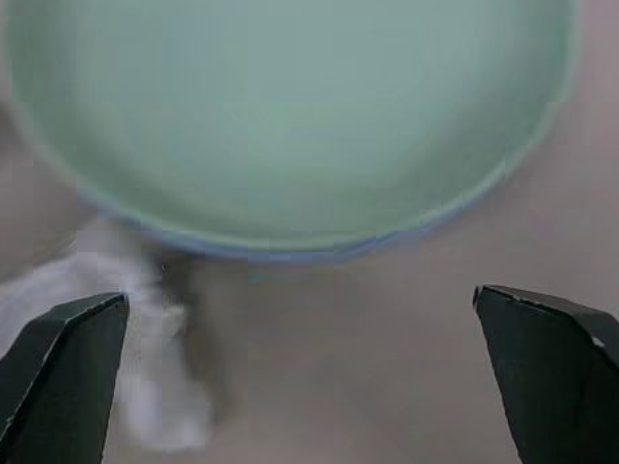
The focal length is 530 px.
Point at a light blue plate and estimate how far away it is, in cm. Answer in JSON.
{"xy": [261, 250], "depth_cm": 14.2}
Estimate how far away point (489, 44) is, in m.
0.186
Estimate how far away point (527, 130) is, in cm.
15.3
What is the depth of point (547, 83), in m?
0.162
